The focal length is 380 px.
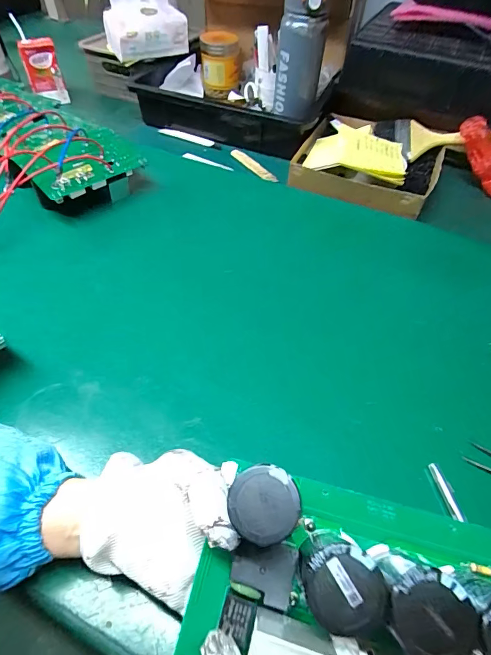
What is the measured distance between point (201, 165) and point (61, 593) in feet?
2.08

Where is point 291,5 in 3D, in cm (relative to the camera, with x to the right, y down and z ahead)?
(7.0, -48.5, 57.0)

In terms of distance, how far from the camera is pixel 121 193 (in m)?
0.59

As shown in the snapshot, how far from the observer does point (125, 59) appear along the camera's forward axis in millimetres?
802

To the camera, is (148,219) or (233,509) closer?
(233,509)

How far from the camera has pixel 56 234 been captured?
0.57 meters

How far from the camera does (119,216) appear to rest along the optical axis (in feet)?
1.98

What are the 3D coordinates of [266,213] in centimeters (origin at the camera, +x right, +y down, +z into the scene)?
(3.4, -18.8, 62.4)

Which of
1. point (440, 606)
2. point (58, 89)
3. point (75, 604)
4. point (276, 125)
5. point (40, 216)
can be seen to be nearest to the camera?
point (440, 606)

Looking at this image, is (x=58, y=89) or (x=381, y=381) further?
(x=58, y=89)

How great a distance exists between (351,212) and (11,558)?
0.58 m

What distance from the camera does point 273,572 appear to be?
0.19 metres

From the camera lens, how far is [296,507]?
0.565 feet

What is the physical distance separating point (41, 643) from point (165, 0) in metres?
1.42

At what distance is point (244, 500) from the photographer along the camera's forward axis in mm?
173

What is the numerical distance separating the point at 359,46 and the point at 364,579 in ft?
2.69

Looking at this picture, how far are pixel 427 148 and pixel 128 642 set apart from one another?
0.78m

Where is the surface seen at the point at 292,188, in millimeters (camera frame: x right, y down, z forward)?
(77, -228, 620)

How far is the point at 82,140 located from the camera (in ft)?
1.86

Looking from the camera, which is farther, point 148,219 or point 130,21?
point 130,21

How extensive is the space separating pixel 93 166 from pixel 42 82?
19.22 inches

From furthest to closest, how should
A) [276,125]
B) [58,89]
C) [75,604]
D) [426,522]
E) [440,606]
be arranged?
[58,89]
[276,125]
[75,604]
[426,522]
[440,606]

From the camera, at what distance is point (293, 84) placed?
653 millimetres
